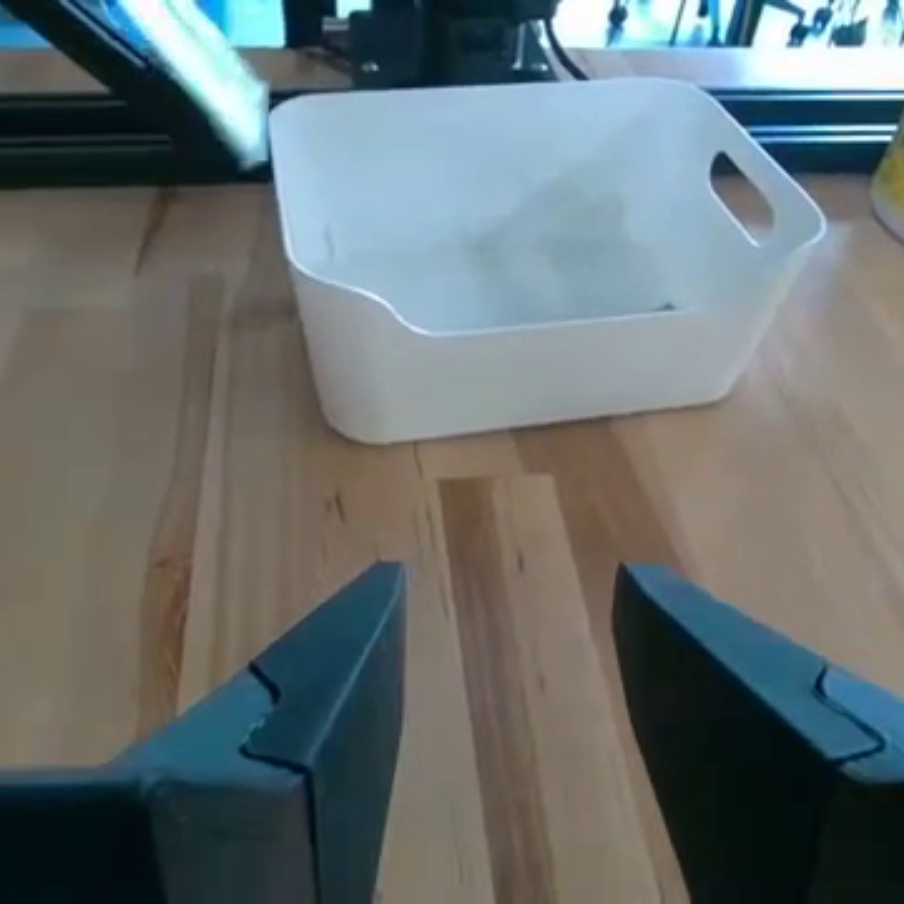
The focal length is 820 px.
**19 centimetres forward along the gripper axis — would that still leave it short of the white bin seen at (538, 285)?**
Yep

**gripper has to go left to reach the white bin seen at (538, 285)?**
Nope

